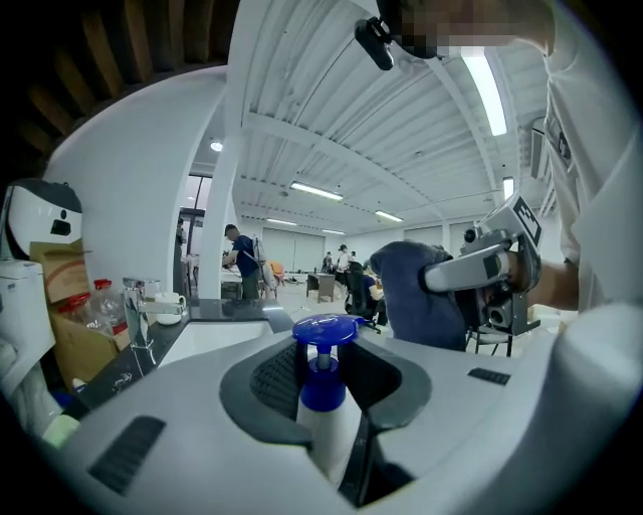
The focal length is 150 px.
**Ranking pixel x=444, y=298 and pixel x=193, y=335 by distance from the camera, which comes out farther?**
pixel x=193, y=335

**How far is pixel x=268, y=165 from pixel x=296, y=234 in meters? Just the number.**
2.35

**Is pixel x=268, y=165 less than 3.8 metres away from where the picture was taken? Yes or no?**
yes

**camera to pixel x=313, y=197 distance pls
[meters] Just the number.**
3.70

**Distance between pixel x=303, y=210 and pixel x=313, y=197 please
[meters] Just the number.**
0.74

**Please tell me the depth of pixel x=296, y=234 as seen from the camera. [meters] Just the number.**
4.63

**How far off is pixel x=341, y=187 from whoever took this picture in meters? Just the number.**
3.28

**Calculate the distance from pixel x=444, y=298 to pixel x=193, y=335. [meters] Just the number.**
0.62

